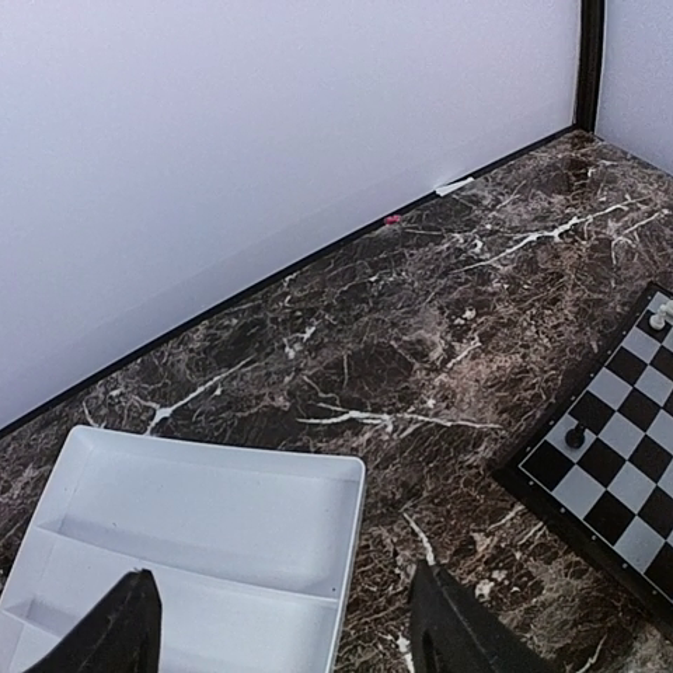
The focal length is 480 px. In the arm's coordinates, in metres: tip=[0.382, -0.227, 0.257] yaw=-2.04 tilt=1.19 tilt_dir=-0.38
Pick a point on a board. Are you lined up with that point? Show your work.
Board: pixel (640, 498)
Spot straight below the gripper: (359, 668)
Gap right in the picture ≈ 0.219 m
Gap up in the picture ≈ 0.075 m
Picture right, in the arm's axes = (cos(yaw), sin(yaw)) = (cos(-2.04), sin(-2.04)) = (-0.452, -0.892)
Picture up, in the arm's axes = (-sin(yaw), cos(yaw)) = (0.892, -0.452)
Move = gap right * picture right + gap up * picture up = 0.219 * (-0.452, -0.892) + 0.075 * (0.892, -0.452) = (-0.032, -0.229) m
Target = tip + move = (0.382, -0.227) + (-0.032, -0.229) = (0.350, -0.456) m
Length of the move = sqrt((-0.032)^2 + (-0.229)^2) = 0.231 m
Lined up (within 0.02 m)? 0.231 >= 0.02, so no
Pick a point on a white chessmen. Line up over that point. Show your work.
White chessmen: pixel (658, 321)
Spot straight below the gripper: (359, 668)
Gap right in the picture ≈ 0.315 m
Gap up in the picture ≈ 0.228 m
Picture right, in the arm's axes = (cos(yaw), sin(yaw)) = (cos(-2.04), sin(-2.04)) = (-0.452, -0.892)
Picture up, in the arm's axes = (-sin(yaw), cos(yaw)) = (0.892, -0.452)
Move = gap right * picture right + gap up * picture up = 0.315 * (-0.452, -0.892) + 0.228 * (0.892, -0.452) = (0.061, -0.384) m
Target = tip + move = (0.382, -0.227) + (0.061, -0.384) = (0.443, -0.611) m
Length of the move = sqrt(0.061^2 + (-0.384)^2) = 0.389 m
Lined up before the move (within 0.02 m)? 0.389 >= 0.02, so no
